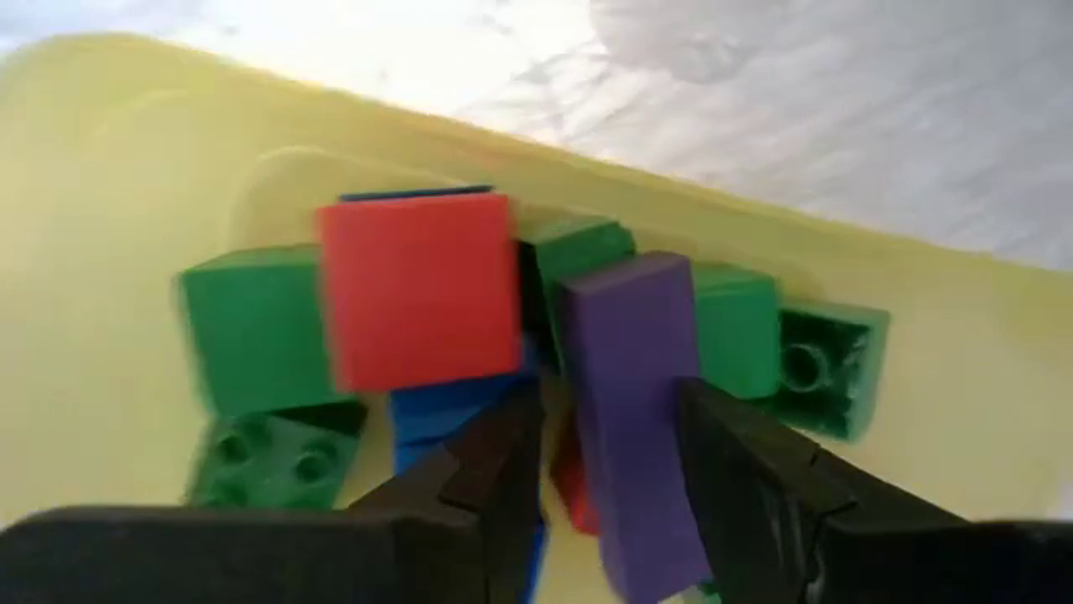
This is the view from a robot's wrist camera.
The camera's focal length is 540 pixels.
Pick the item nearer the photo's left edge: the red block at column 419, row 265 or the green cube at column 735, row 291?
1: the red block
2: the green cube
1
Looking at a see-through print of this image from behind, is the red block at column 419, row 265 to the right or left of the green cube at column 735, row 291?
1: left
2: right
2
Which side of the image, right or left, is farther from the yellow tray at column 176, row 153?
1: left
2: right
2
